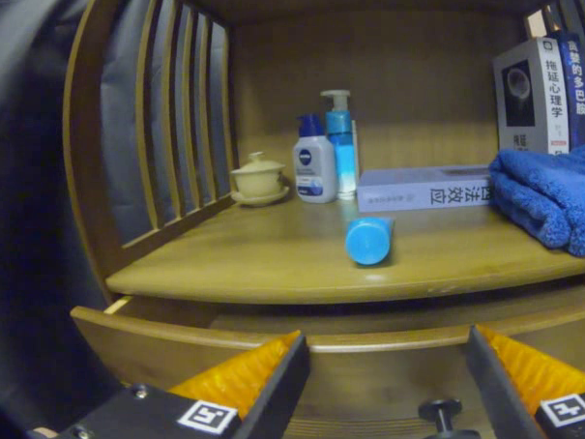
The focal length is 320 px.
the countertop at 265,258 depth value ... 26.9 cm
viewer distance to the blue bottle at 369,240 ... 21.7 cm
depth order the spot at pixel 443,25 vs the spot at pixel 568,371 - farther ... the spot at pixel 443,25
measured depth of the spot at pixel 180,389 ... 9.5 cm
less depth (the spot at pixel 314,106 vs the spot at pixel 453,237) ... the spot at pixel 453,237
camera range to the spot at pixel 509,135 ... 39.1 cm
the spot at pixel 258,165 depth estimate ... 46.9 cm
